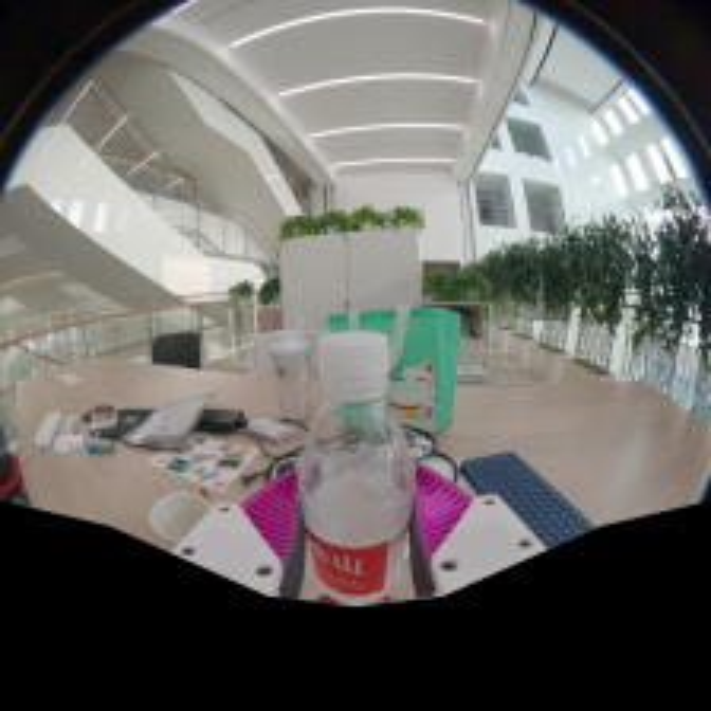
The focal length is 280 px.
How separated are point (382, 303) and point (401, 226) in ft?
2.837

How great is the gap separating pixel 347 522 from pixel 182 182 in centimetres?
568.2

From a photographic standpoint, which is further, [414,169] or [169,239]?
[414,169]

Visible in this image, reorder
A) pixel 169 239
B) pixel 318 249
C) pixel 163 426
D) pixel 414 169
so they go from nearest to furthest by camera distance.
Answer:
pixel 163 426
pixel 318 249
pixel 169 239
pixel 414 169

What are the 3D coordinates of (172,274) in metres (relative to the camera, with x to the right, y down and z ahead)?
(-2.743, -1.182, 3.330)

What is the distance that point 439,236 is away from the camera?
6.595 m

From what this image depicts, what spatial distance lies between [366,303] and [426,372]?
2.374m

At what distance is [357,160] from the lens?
250.03 inches

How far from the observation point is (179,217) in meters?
3.575

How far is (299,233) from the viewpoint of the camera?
2.844 meters

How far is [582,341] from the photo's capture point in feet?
7.007

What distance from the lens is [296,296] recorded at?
2915mm

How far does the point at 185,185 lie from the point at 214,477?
215.76 inches

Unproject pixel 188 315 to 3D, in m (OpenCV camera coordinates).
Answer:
(-2.926, -0.663, 4.152)

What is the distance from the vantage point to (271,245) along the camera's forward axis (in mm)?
5894

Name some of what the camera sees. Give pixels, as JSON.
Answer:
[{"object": "tabletop", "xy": [604, 445]}]

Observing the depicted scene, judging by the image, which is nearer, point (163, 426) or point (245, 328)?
point (163, 426)

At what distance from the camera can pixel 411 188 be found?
6.596 meters
